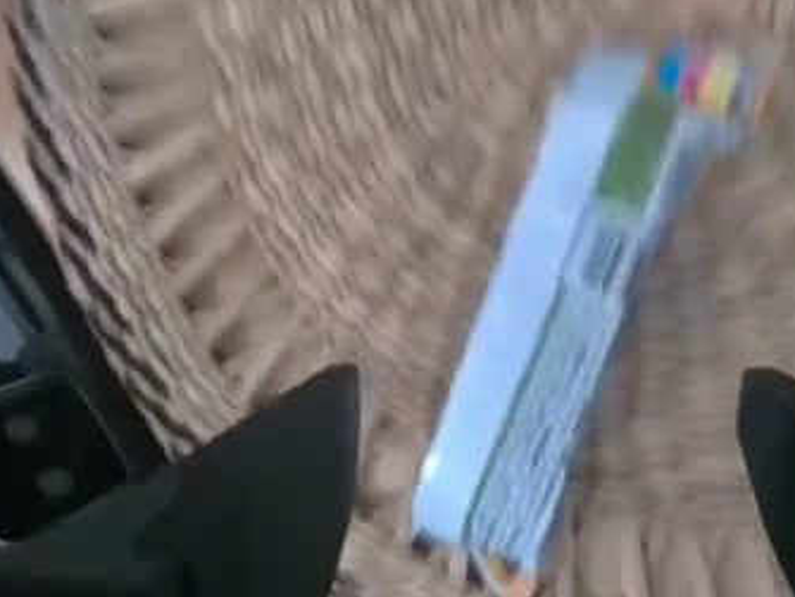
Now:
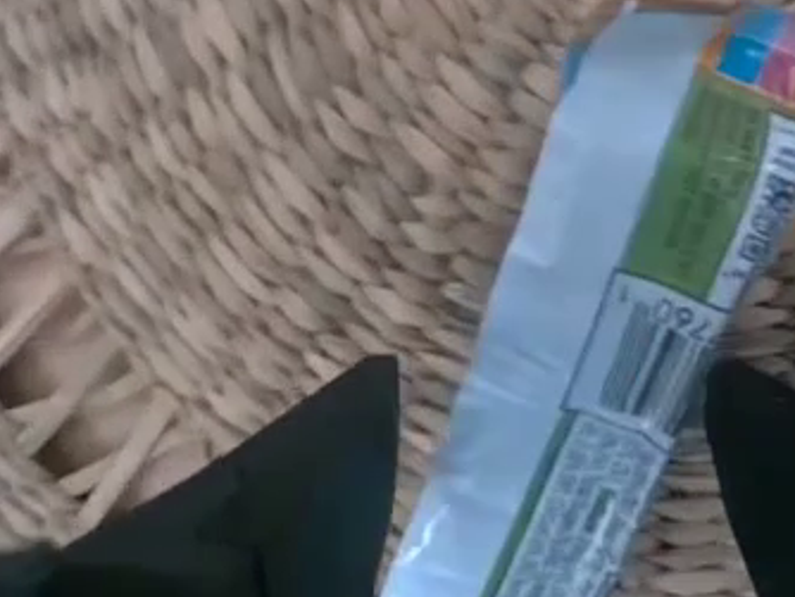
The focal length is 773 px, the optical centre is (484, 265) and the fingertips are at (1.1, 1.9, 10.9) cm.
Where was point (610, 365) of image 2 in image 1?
[587, 257]
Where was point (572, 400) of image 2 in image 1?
[565, 276]
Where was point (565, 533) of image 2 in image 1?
[561, 372]
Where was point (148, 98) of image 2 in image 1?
[308, 102]
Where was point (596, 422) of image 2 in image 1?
[579, 294]
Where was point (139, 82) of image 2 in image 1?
[303, 92]
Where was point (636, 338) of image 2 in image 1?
[602, 240]
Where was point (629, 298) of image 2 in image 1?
[598, 214]
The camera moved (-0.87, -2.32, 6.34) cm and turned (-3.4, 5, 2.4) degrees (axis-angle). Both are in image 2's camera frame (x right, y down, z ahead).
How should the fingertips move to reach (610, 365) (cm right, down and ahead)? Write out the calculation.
In image 1: (587, 257)
Lens distortion: small
With the camera's turn undone = (587, 257) rotated by (3.4, -5, -2.4) degrees = (518, 208)
Disparity in y = 208 − 365 = -157 px
Pixels from centre = 208 − 265 = -57 px
Depth = (focal length × move down − pixels from centre × move ahead) / disparity = (773 × (-2.32) − (-57) × 6.34) / (-157) = (-1793.36 − (-361.38)) / (-157) = -1431.98 / (-157) = 9.1 cm
Right of the camera = (x − centre x) × depth / focal length = (610 − 484) × 9.1 / 773 = 1.5 cm
Down from the camera = (y − centre y) × depth / focal length = (365 − 265) × 9.1 / 773 = 1.2 cm
From the fingertips = (right, down, depth) − fingertips = (1.5, 1.2, 9.1) − (1.1, 1.9, 10.9) = (0.4, -0.7, -1.8) cm
Between the fingers? maybe
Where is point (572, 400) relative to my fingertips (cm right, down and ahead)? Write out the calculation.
In image 1: (565, 276)
Lens distortion: small
With the camera's turn undone = (565, 276) rotated by (3.4, -5, -2.4) degrees = (497, 228)
Disparity in y = 228 − 400 = -172 px
Pixels from centre = 228 − 265 = -37 px
Depth = (focal length × move down − pixels from centre × move ahead) / disparity = (773 × (-2.32) − (-37) × 6.34) / (-172) = (-1793.36 − (-234.58)) / (-172) = -1558.78 / (-172) = 9.1 cm
Right of the camera = (x − centre x) × depth / focal length = (572 − 484) × 9.1 / 773 = 1.0 cm
Down from the camera = (y − centre y) × depth / focal length = (400 − 265) × 9.1 / 773 = 1.6 cm
From the fingertips = (right, down, depth) − fingertips = (1.0, 1.6, 9.1) − (1.1, 1.9, 10.9) = (-0.1, -0.3, -1.8) cm
Between the fingers? yes
